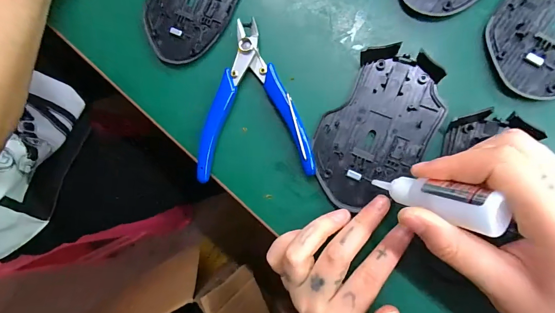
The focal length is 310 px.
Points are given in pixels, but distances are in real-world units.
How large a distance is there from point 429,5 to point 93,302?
46.28 inches

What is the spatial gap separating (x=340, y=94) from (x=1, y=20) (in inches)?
10.13

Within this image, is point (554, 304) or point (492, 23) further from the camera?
point (492, 23)

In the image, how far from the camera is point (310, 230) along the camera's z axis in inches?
8.40

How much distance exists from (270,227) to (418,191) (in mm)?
115

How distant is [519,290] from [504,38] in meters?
0.165

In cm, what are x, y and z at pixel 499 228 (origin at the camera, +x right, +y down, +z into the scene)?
(10.5, 3.4, 14.8)

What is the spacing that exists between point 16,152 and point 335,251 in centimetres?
43.4

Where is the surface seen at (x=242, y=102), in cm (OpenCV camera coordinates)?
(-2.8, -4.3, 24.9)

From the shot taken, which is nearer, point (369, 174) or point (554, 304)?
point (554, 304)

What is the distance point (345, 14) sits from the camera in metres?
0.239

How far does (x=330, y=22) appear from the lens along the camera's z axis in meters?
0.241

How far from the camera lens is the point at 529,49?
0.211m

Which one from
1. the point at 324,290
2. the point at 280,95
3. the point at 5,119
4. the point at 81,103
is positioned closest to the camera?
the point at 324,290

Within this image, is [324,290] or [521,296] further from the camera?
[324,290]

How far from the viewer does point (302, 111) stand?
0.781 ft

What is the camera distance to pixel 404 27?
0.229 m

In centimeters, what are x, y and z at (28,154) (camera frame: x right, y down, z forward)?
(-33.8, -0.3, 42.4)

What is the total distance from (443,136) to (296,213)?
11.8 centimetres

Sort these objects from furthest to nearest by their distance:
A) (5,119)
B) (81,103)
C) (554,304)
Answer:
(81,103) > (5,119) > (554,304)

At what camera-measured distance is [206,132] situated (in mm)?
246

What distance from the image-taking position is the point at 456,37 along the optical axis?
0.730 feet

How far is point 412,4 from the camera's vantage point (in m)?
0.228
